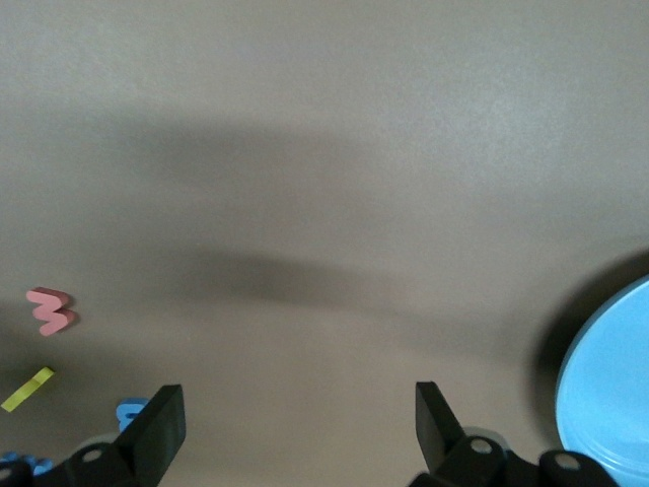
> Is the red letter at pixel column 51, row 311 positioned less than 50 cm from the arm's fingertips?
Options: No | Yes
Yes
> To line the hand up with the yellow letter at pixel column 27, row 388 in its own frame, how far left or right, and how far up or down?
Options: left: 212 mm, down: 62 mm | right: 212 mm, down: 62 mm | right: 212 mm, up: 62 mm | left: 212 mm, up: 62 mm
left: 212 mm, down: 62 mm
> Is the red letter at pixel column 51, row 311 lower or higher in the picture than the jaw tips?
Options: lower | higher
higher
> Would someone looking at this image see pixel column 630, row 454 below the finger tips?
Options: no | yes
yes
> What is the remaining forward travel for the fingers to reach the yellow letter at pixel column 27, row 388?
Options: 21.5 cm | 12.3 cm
12.3 cm
